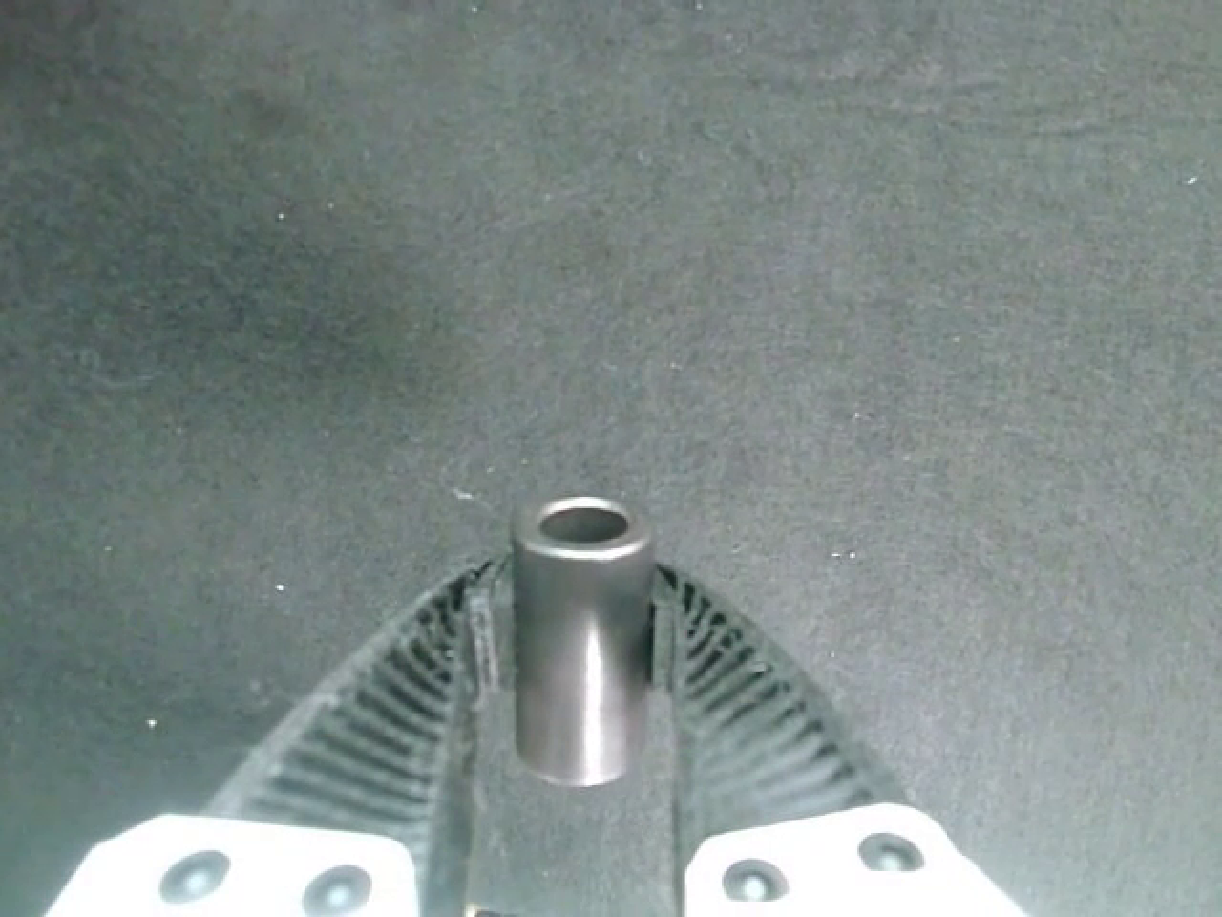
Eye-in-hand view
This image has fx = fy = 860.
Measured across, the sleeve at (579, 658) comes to 2 cm.
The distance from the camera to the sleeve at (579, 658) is 12 cm.
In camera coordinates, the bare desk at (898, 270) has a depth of 21 cm.
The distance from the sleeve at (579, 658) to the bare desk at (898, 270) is 14 cm.
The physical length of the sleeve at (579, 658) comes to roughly 4 cm.
